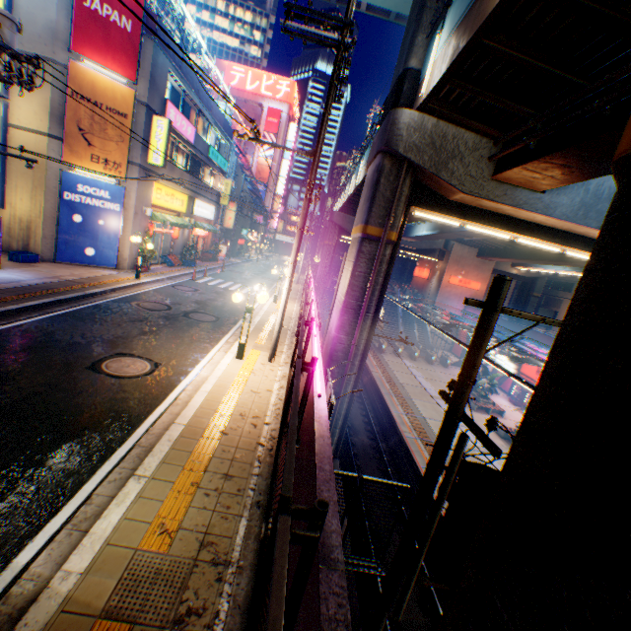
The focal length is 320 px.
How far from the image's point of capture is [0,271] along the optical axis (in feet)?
40.2

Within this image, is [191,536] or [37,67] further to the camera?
[37,67]

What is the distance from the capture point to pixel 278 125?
60.1 m

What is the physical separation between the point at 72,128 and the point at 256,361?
1449 centimetres

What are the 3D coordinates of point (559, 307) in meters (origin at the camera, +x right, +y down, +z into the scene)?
(41.69, -1.43, 53.91)

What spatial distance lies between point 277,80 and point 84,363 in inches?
2703

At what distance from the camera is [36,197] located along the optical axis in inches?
579

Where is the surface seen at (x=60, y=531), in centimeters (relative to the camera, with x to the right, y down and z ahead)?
(-303, 257, 375)

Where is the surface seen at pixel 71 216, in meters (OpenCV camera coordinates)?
(-11.93, -4.84, 15.42)

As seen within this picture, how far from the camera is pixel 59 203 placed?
15.0 m

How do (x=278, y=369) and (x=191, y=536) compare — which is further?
(x=278, y=369)

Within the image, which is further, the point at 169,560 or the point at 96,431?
the point at 96,431

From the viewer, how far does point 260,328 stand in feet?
43.3

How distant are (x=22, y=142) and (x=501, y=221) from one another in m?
21.6

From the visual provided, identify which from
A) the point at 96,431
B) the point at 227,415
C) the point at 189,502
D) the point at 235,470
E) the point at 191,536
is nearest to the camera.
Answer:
the point at 191,536

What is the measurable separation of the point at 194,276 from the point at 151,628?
20198 mm

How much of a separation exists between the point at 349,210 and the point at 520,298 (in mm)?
29455

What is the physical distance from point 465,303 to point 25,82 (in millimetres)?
11995

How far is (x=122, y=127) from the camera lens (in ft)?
51.7

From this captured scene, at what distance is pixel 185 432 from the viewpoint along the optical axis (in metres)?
5.71

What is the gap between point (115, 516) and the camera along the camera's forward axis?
3885 mm

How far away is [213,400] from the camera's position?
22.8 feet

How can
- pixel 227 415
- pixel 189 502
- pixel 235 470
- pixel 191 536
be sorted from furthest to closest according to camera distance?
pixel 227 415 → pixel 235 470 → pixel 189 502 → pixel 191 536
